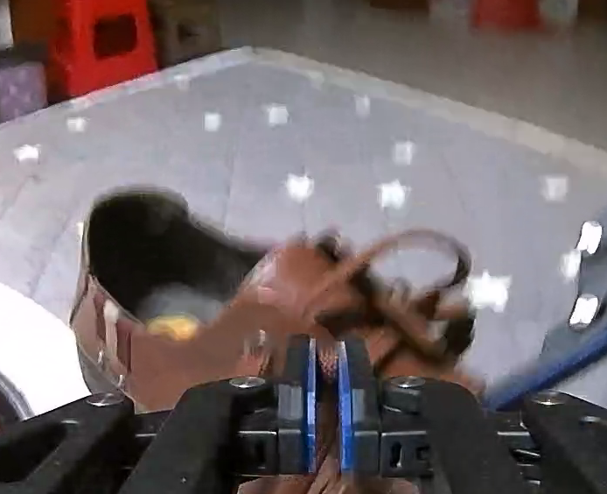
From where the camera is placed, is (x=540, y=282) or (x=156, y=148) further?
(x=156, y=148)

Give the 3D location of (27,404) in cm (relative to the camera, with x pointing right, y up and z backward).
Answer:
(-13.5, -7.8, -29.4)

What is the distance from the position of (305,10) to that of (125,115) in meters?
3.643

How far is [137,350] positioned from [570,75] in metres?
3.174

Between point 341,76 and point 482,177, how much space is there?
0.260 meters

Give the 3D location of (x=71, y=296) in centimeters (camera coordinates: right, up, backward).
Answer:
(-13.6, -3.1, -36.8)

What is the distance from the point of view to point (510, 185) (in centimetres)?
48.9

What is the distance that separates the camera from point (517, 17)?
363.8 cm

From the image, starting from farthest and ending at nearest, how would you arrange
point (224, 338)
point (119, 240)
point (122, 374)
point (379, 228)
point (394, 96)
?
point (394, 96) → point (379, 228) → point (119, 240) → point (122, 374) → point (224, 338)

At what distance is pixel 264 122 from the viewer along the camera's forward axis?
591 millimetres

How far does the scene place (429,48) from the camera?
3.241 m

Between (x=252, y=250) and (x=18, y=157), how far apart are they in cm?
33.6

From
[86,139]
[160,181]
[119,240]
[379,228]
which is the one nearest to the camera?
[119,240]

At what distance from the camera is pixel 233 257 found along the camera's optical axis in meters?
0.291

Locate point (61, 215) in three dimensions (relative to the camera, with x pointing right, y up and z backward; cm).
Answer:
(-17.3, 2.0, -44.6)

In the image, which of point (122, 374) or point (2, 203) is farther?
point (2, 203)

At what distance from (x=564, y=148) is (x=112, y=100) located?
444mm

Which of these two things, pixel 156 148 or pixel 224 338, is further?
pixel 156 148

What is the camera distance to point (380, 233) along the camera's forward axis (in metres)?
0.431

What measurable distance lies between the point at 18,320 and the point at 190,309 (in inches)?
4.53

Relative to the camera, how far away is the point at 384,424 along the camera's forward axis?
0.108 metres

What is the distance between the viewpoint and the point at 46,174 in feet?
1.630

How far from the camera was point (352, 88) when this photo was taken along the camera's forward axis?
67.2cm
